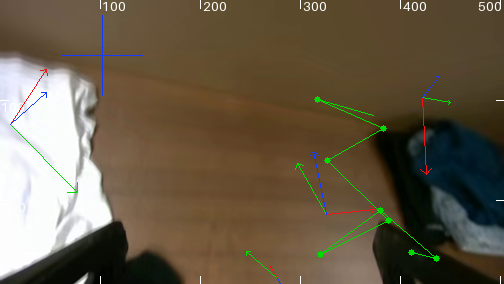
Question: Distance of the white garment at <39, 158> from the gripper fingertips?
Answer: 444 millimetres

